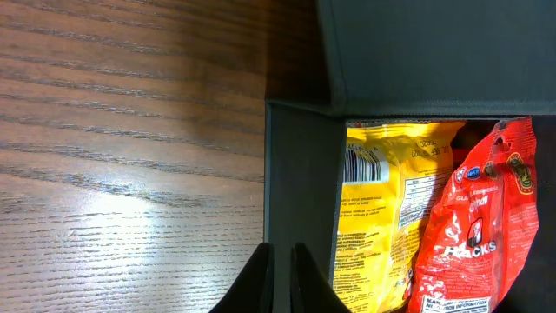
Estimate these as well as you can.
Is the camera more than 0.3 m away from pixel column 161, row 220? No
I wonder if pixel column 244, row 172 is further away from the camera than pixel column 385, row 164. Yes
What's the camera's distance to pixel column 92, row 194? 0.145 m
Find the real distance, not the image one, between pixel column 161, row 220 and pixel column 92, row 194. 0.037 m
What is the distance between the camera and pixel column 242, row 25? 0.146 m
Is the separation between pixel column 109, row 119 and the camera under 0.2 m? Yes
